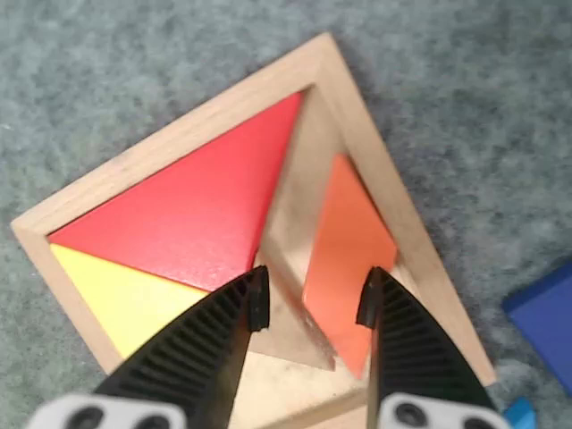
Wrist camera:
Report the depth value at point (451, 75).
11.7 cm.
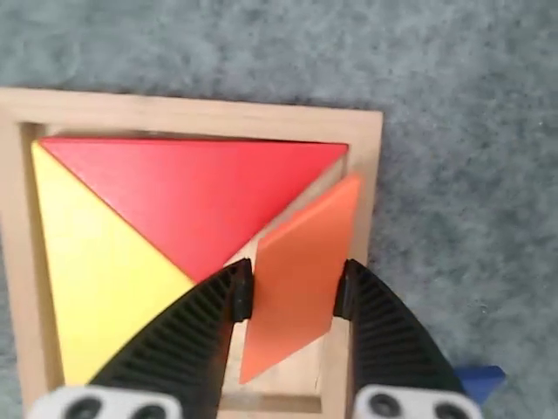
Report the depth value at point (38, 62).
12.9 cm.
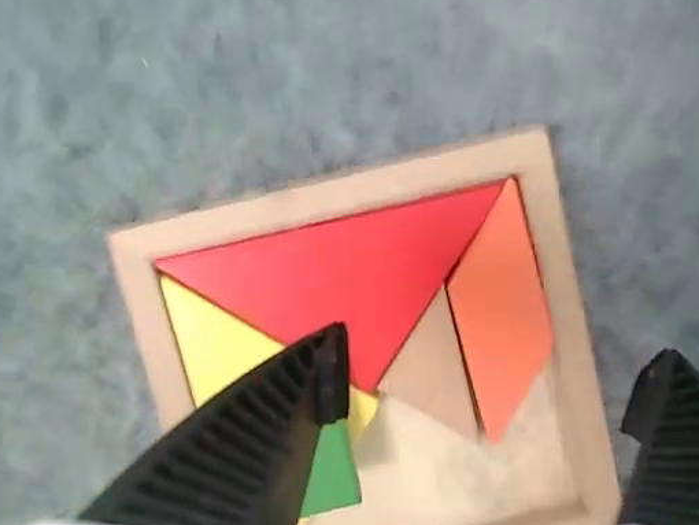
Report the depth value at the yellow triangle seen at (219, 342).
17.1 cm.
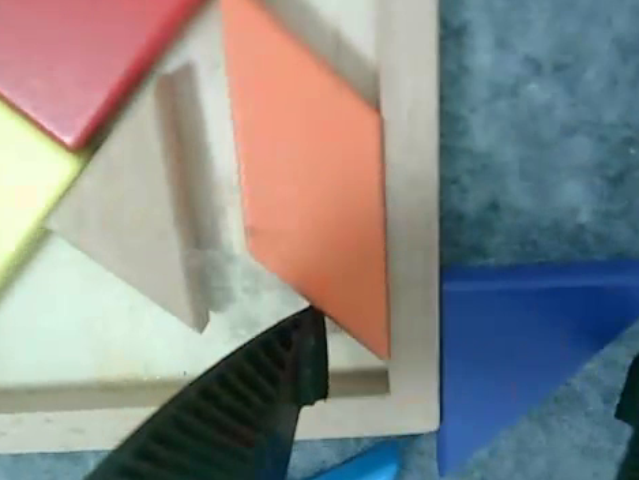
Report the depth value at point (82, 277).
13.6 cm.
